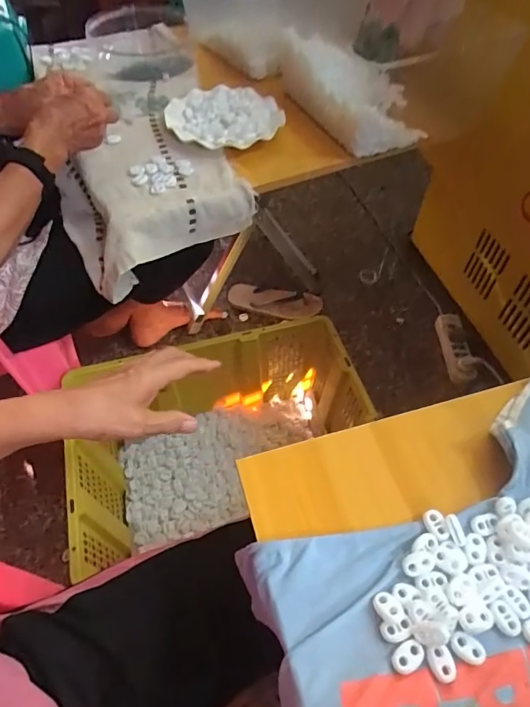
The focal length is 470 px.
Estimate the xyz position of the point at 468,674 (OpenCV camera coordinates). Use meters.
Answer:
(0.131, 0.207, 0.301)

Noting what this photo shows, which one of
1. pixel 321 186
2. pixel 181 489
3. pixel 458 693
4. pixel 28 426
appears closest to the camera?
pixel 458 693

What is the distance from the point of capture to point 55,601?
42.9 centimetres

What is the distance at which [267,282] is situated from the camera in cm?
127.3

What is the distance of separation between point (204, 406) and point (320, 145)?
52.1cm

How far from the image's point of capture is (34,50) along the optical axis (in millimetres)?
888

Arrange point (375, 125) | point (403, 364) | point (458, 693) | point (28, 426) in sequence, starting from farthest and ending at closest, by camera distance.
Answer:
1. point (403, 364)
2. point (375, 125)
3. point (28, 426)
4. point (458, 693)

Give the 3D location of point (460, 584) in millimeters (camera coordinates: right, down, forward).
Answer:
(136, 160, 325)

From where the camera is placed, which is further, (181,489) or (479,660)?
(181,489)

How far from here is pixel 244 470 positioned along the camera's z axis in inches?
15.42

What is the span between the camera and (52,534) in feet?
2.835

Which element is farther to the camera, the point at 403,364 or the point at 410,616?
the point at 403,364

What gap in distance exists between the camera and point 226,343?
2.745ft

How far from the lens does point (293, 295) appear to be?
1160 millimetres

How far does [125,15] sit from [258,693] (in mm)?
1218

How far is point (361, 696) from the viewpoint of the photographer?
294 millimetres

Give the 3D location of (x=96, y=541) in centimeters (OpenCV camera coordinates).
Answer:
(-24.8, 27.5, 68.7)

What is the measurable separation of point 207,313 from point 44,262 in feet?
1.575

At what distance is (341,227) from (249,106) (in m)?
0.685

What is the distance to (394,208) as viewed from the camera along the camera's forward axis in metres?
1.500

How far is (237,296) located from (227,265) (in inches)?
7.32

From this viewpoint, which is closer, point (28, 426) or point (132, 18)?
point (28, 426)

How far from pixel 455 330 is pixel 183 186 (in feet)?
2.372
